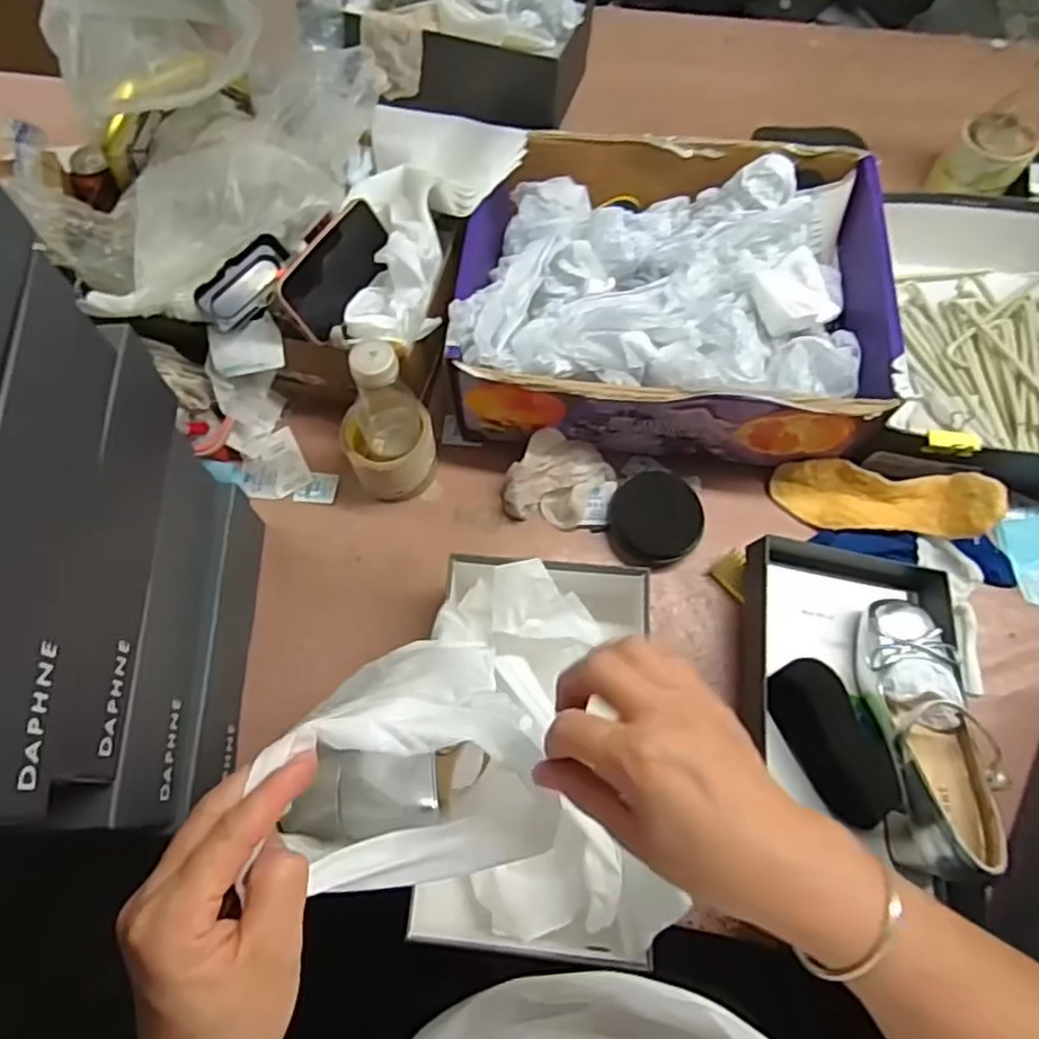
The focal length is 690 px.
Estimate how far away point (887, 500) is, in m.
0.655
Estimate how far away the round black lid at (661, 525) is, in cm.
69.3
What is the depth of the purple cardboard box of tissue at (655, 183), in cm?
71.4
